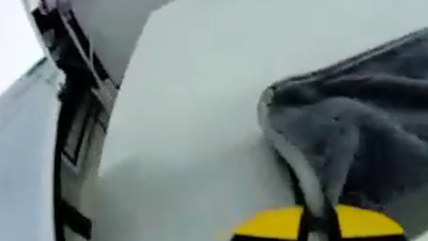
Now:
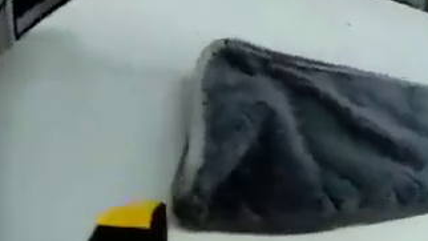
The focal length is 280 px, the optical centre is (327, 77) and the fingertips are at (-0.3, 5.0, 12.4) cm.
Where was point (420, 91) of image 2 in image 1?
out of view
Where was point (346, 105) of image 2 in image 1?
[409, 82]
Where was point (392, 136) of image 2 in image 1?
out of view
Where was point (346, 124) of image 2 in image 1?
[419, 98]
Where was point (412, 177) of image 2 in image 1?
out of view
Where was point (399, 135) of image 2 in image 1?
out of view
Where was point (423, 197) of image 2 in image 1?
out of view
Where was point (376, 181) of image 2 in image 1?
out of view
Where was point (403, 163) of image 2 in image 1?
out of view
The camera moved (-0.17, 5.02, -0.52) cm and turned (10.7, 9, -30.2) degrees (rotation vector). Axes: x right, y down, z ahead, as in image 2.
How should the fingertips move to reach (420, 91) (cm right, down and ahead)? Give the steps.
Same point in image 1: out of view, so can't triangulate
Depth ≈ 30.9 cm
Right of the camera ≈ 10.7 cm
Down from the camera ≈ 1.6 cm
Offset = (right, down, depth) - fingertips = (10.7, 1.6, 30.9) - (-0.3, 5.0, 12.4) = (11.0, -3.4, 18.5) cm
Between the fingers? no
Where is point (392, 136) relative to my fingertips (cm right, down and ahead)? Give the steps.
Same point in image 1: out of view, so can't triangulate
Depth ≈ 19.6 cm
Right of the camera ≈ 4.7 cm
Down from the camera ≈ 4.3 cm
Offset = (right, down, depth) - fingertips = (4.7, 4.3, 19.6) - (-0.3, 5.0, 12.4) = (5.0, -0.7, 7.2) cm
Between the fingers? no
